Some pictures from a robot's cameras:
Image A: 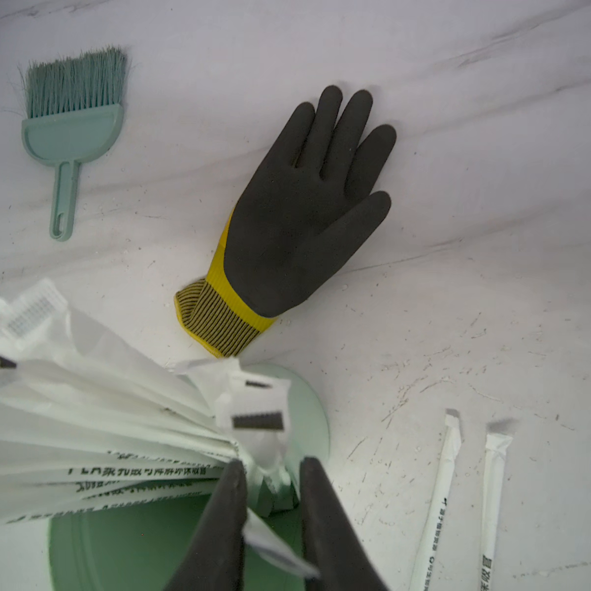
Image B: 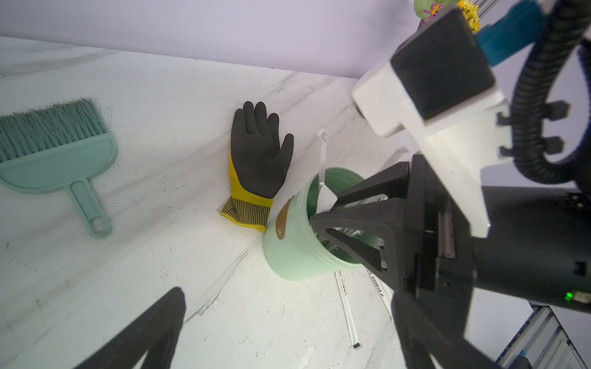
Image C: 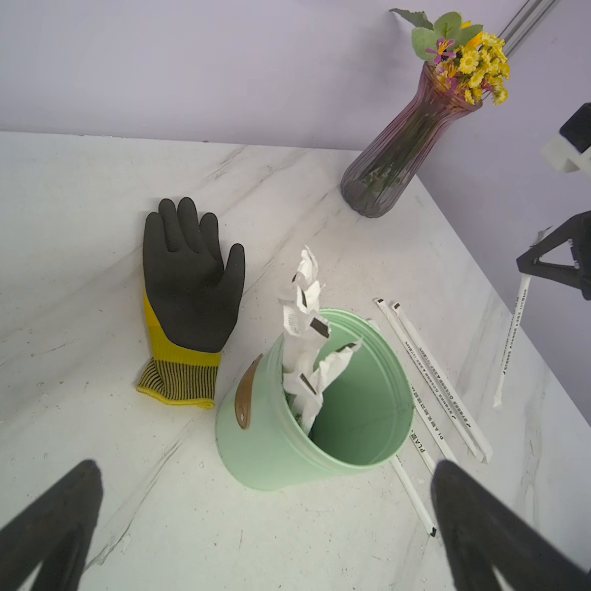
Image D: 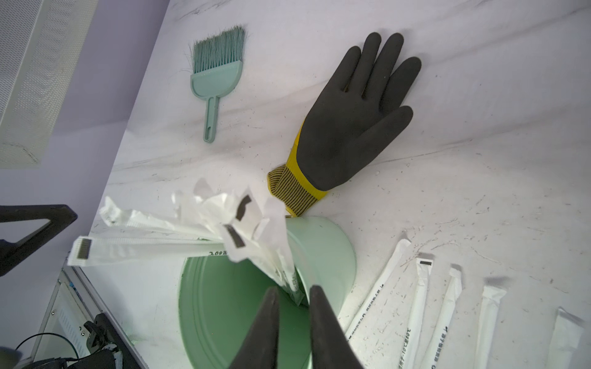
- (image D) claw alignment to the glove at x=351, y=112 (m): 0.07 right, then 0.04 up
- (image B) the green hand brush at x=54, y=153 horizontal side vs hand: left
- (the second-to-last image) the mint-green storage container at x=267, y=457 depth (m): 0.24
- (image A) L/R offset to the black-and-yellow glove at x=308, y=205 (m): 0.03 right
